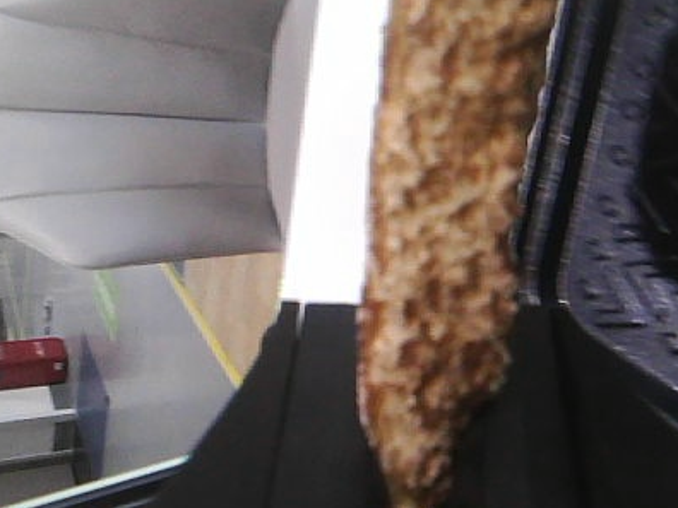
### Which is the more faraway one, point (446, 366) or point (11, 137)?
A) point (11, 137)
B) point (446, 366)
A)

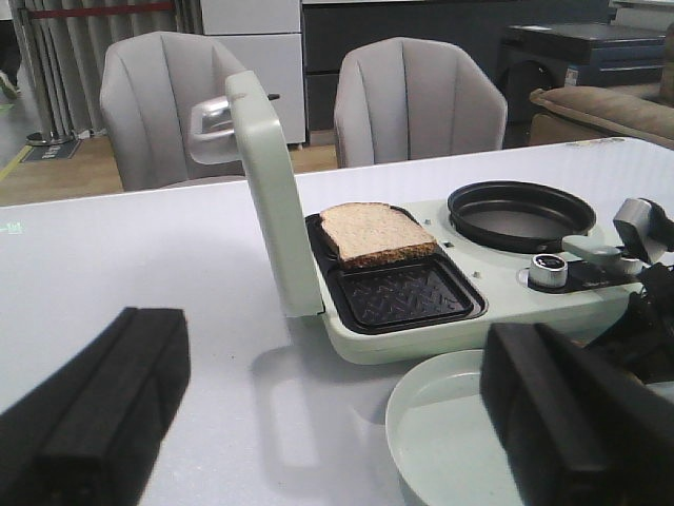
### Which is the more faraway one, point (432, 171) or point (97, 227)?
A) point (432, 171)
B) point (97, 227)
A)

